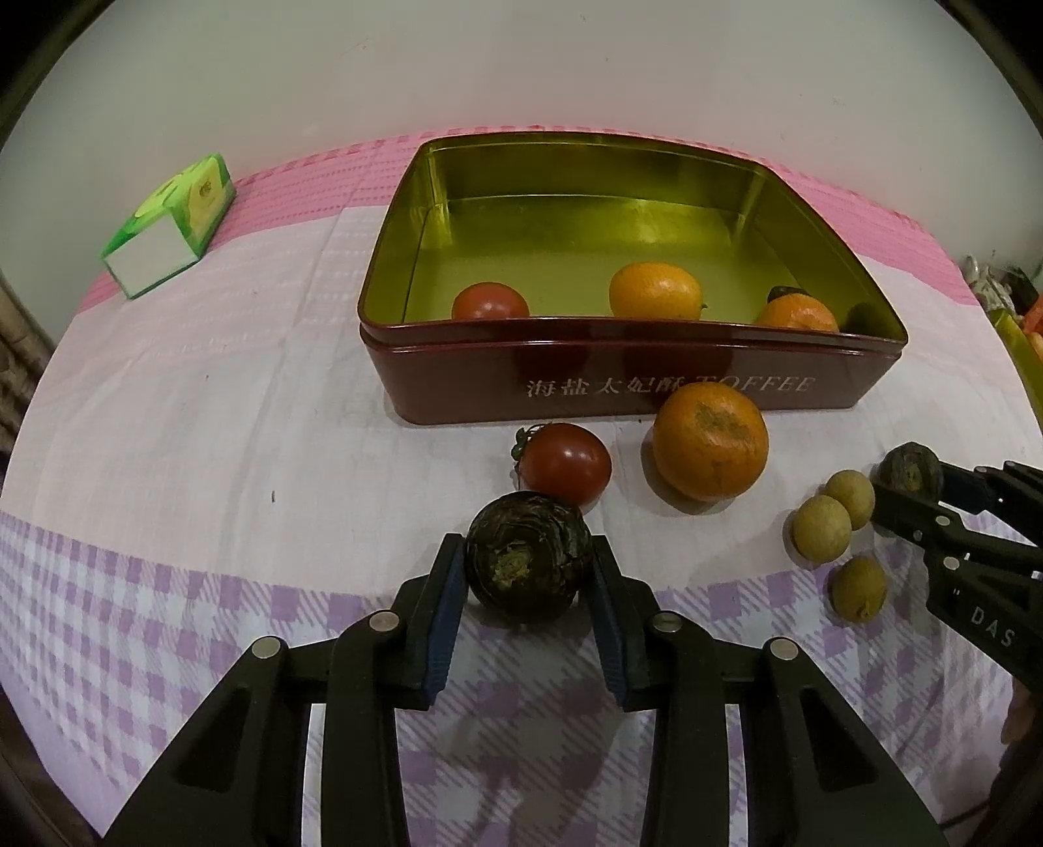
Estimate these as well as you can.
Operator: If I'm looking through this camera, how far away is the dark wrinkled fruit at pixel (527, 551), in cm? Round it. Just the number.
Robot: 10
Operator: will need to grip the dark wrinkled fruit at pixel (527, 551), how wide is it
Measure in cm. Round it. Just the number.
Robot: 3
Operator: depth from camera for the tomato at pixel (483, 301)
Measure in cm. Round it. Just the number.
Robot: 14
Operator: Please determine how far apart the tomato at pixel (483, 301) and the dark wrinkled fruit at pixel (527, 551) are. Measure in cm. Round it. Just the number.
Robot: 9
